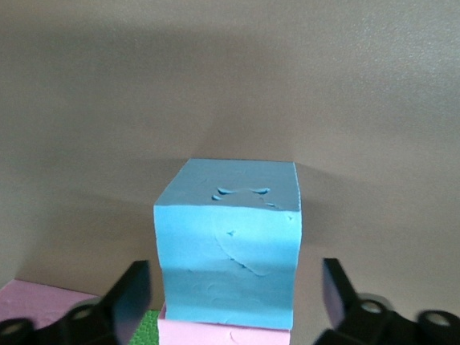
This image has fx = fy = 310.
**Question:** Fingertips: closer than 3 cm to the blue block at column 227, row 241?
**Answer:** No.

